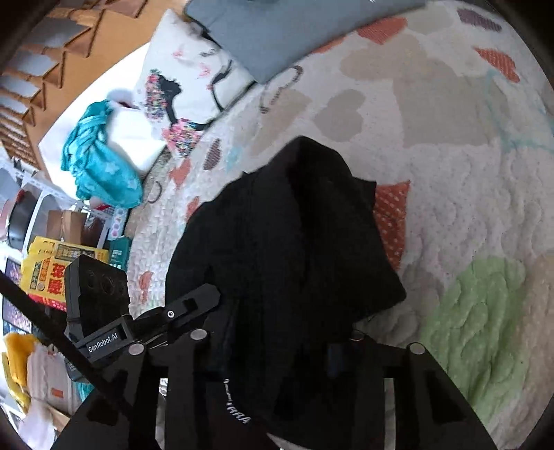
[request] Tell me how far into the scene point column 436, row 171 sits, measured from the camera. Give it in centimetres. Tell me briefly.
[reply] Somewhere near 10.5cm.
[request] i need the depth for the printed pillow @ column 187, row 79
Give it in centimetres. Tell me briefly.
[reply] Estimated at 35.3cm.
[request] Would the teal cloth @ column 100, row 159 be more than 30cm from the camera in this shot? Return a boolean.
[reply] True
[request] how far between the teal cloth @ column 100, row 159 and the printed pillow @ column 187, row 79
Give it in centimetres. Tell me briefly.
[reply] About 46.4cm, straight-line.
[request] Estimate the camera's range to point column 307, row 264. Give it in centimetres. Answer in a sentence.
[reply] The camera is 10.6cm from point column 307, row 264.
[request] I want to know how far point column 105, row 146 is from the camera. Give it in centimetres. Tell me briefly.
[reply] 52.6cm, roughly.
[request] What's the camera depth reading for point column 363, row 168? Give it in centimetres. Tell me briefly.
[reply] Roughly 14.7cm.
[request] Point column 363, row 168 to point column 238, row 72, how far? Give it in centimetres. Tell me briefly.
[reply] Looks like 37.3cm.
